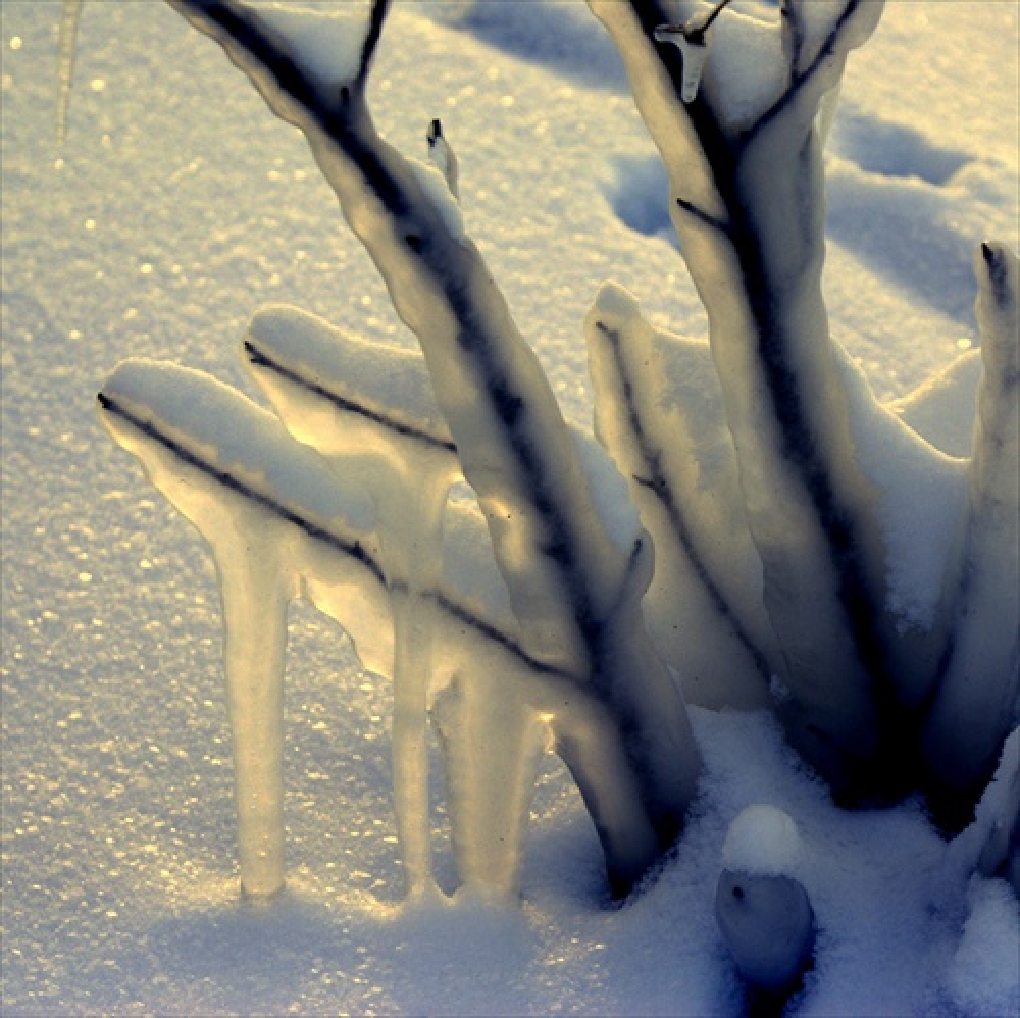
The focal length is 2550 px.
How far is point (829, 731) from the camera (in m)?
0.993
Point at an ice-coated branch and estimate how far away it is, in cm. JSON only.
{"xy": [366, 592], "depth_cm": 97.3}
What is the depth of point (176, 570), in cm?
122.4
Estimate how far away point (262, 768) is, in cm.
100.1
